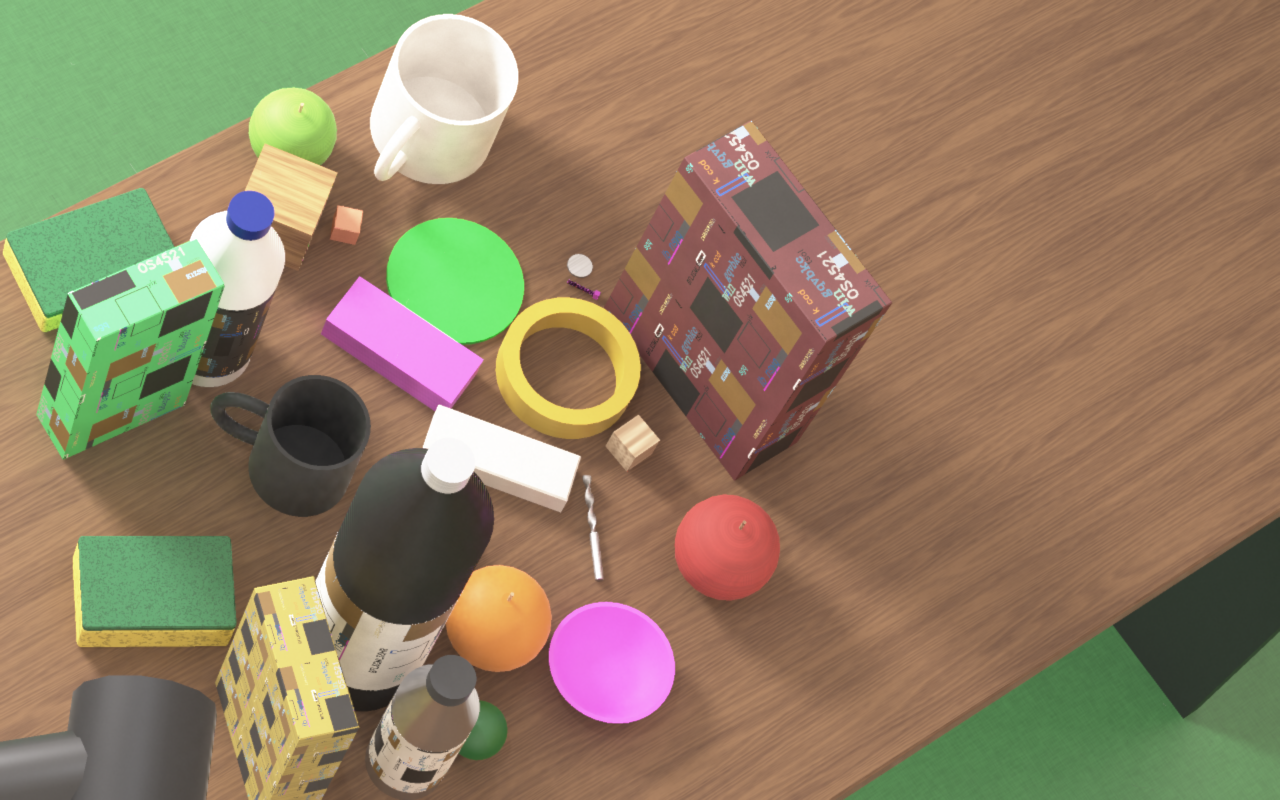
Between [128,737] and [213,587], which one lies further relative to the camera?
[213,587]

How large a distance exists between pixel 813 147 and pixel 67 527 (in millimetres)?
645

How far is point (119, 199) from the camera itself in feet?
8.597

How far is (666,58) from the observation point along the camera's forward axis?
281.9cm

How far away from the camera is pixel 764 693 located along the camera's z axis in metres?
2.613

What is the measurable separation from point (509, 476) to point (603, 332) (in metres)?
0.140

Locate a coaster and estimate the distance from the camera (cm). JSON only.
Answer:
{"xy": [456, 278], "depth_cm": 268.9}

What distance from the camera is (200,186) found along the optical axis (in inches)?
105.26

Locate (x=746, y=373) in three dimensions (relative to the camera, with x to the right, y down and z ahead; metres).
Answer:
(0.073, -0.018, 2.590)

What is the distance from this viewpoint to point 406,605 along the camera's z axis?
7.772 feet

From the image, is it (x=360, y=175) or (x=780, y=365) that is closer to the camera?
(x=780, y=365)

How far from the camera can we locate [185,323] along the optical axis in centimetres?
245.9

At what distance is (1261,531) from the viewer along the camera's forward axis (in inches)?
136.69

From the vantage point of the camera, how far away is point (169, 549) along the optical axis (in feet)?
8.233

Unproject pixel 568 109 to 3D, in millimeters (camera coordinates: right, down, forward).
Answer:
(-52, -213, 2778)

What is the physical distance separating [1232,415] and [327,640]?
30.90 inches

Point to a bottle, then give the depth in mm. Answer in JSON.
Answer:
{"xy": [402, 564], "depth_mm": 2324}

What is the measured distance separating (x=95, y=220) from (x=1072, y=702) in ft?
4.660
